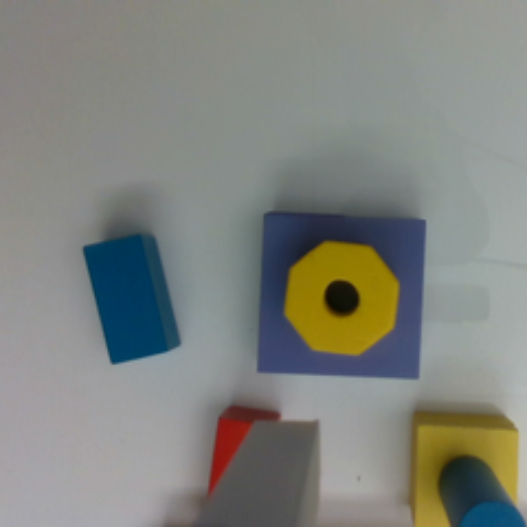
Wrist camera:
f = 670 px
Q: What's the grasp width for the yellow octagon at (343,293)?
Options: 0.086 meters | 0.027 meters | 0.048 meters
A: 0.048 meters
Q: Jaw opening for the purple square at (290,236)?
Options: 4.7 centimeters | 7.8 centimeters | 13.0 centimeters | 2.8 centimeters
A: 7.8 centimeters
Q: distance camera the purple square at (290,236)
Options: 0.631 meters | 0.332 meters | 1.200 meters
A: 0.332 meters
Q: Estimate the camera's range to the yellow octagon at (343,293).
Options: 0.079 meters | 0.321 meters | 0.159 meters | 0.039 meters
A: 0.321 meters
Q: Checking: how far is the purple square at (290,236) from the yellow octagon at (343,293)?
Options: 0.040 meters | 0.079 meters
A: 0.040 meters
